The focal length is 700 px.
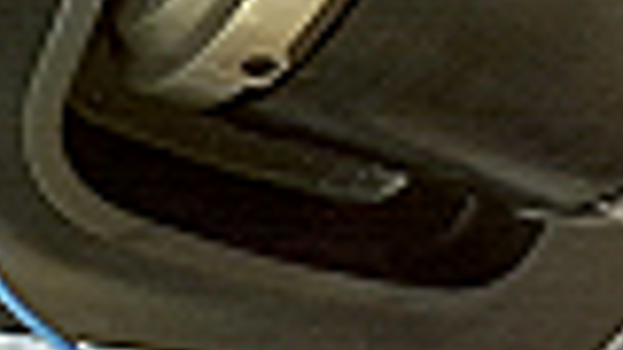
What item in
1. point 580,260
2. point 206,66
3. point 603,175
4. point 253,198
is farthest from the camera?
point 580,260

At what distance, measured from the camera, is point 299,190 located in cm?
30.8

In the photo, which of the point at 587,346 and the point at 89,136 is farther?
the point at 587,346

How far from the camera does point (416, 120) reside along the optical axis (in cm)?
17.7

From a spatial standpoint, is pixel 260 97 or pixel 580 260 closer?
pixel 260 97

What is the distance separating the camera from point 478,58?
16.6 cm

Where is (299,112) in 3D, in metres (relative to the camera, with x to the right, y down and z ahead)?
(-0.003, -0.015, 0.172)

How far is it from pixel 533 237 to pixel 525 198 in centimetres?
7.8

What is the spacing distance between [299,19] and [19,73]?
0.281 feet

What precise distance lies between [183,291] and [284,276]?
3.9 centimetres

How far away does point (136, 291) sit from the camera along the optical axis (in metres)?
0.241

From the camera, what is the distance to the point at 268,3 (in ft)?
0.467

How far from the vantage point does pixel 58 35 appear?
0.174m

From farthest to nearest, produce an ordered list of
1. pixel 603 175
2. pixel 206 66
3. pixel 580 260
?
pixel 580 260
pixel 603 175
pixel 206 66

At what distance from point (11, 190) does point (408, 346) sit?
188 millimetres

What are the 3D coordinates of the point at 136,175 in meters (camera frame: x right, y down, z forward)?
(-0.061, 0.000, 0.238)

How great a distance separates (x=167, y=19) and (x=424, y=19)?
0.057m

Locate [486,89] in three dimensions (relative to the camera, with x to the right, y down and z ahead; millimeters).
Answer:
(40, -21, 173)

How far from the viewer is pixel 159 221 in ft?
0.694

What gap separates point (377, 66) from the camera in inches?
6.27

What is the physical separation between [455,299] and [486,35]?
0.145m

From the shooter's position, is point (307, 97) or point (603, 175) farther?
point (603, 175)

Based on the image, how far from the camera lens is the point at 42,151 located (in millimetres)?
183
